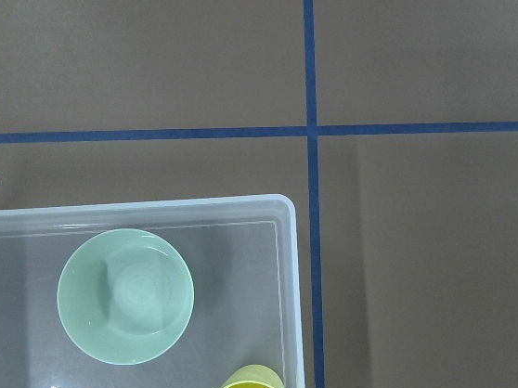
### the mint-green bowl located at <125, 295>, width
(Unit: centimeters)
12 cm

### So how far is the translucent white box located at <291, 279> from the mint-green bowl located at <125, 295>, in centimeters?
18 cm

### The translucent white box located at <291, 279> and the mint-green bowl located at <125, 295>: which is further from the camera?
The mint-green bowl

